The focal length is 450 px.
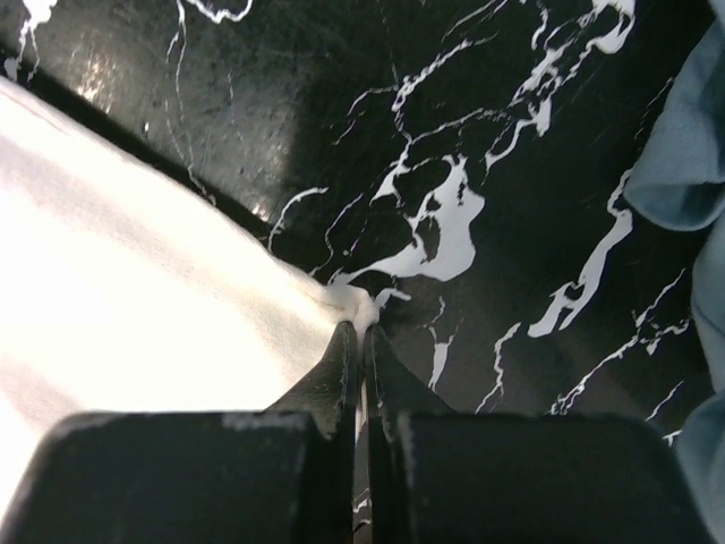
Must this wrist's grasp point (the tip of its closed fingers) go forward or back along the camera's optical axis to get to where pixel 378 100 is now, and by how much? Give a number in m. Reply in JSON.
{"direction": "back", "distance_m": 0.022}

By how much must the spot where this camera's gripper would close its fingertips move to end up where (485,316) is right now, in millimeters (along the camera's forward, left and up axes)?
(6, -43, 5)

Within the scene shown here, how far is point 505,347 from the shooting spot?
0.160m

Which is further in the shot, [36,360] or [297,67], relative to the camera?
[36,360]

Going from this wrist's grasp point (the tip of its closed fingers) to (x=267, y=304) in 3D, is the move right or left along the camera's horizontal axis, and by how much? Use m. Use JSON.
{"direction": "left", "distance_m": 0.031}

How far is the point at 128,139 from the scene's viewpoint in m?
0.125

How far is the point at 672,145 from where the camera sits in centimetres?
12.4

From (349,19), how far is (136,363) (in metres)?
0.127

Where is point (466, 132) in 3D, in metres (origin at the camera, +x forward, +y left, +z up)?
(0.132, -0.030, 0.043)

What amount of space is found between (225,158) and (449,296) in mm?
83

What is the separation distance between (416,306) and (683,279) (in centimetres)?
9.7

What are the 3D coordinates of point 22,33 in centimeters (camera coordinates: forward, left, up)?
(11.4, 8.9, 6.3)

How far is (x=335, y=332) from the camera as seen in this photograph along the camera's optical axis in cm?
13.3

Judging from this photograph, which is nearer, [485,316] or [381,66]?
[381,66]

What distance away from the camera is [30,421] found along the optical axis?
156mm

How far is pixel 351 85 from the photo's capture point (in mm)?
125

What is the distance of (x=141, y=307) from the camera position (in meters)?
0.143

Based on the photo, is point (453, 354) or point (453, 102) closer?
point (453, 102)

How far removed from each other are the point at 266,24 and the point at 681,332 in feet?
0.577

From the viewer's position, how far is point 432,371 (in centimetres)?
16.1

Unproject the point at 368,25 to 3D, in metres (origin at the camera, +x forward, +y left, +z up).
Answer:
(0.120, 0.000, 0.069)

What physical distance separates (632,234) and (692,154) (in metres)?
0.034

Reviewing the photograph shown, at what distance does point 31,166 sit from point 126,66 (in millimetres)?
40

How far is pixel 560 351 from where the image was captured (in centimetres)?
16.3

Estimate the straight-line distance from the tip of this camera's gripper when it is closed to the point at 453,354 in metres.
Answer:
0.035
